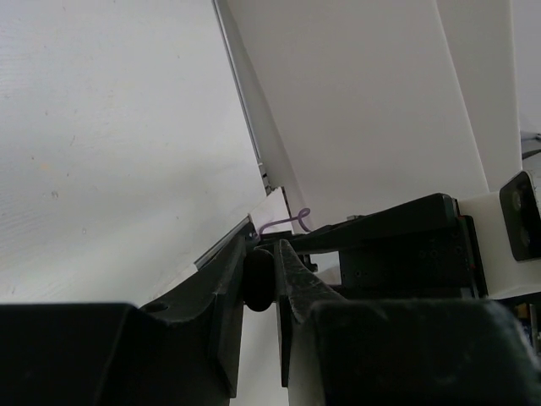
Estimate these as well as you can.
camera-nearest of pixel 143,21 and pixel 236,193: pixel 143,21
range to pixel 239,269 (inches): 4.5
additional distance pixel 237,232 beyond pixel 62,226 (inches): 11.8
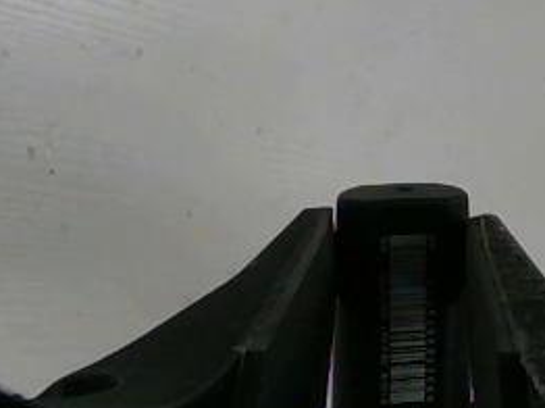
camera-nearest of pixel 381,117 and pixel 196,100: pixel 196,100
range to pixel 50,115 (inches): 12.0
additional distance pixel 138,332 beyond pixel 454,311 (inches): 7.5
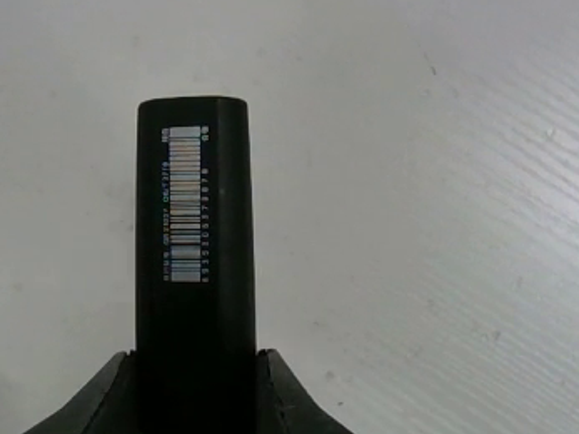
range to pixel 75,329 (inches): 10.0
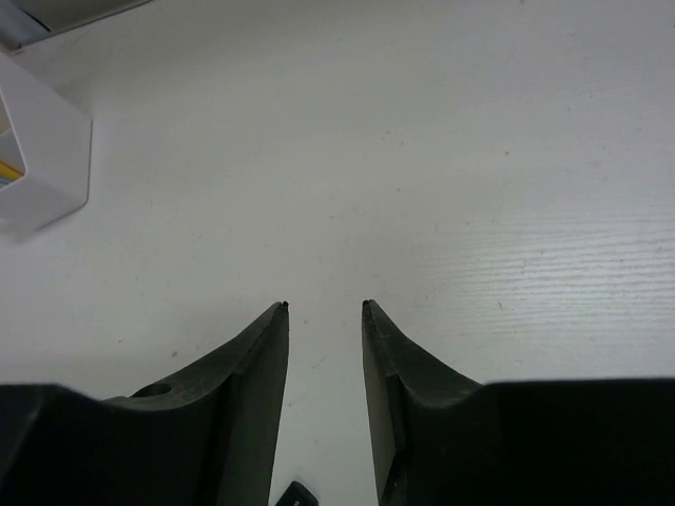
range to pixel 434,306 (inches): 11.8
